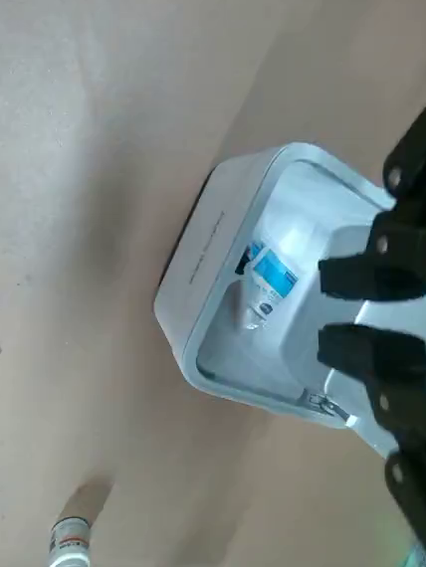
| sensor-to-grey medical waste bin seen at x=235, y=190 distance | 23.3 cm |
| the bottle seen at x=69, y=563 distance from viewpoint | 30.3 cm |
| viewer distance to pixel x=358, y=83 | 32.9 cm |
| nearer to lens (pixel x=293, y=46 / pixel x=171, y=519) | Pixel x=293, y=46 |
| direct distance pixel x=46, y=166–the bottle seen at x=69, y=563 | 30.6 cm |
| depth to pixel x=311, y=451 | 42.1 cm |
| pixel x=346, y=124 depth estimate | 33.6 cm |
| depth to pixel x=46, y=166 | 27.0 cm |
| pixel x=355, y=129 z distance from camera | 33.9 cm |
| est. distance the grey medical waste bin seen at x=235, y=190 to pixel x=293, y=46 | 15.8 cm |
